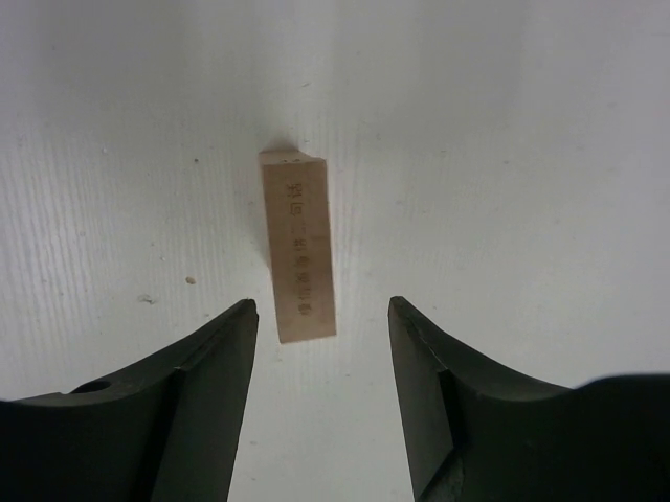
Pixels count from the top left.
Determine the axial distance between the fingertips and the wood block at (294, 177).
0.045 m or so.

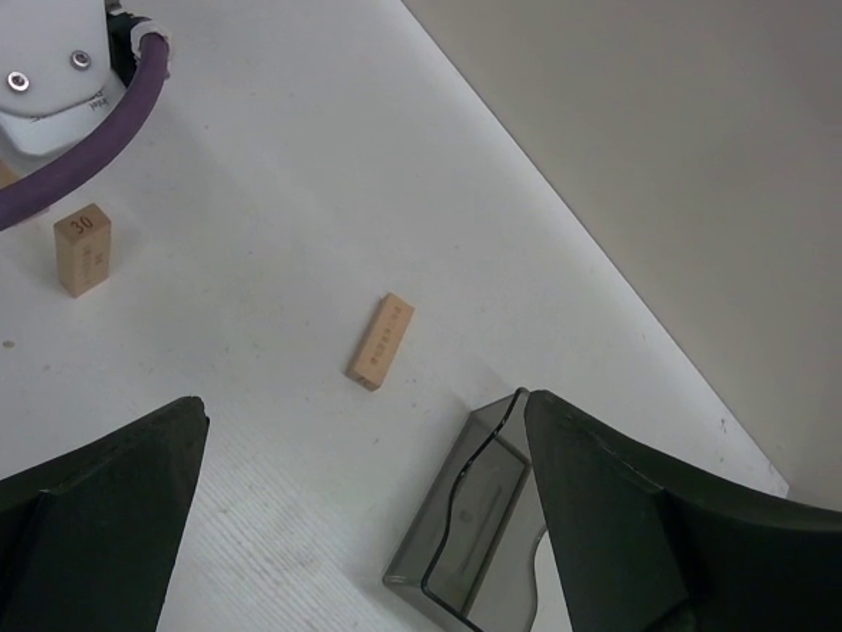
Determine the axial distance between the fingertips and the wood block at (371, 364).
0.170 m or so.

